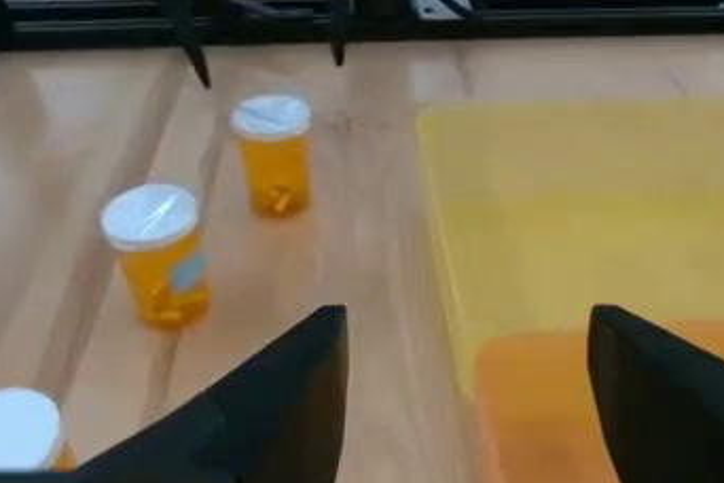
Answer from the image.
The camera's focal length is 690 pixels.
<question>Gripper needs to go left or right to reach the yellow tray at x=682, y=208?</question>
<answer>That's right.</answer>
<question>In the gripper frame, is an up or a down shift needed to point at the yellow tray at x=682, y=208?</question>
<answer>Go down.</answer>
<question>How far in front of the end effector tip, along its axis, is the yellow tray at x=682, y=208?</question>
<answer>Something like 32.4 cm.</answer>
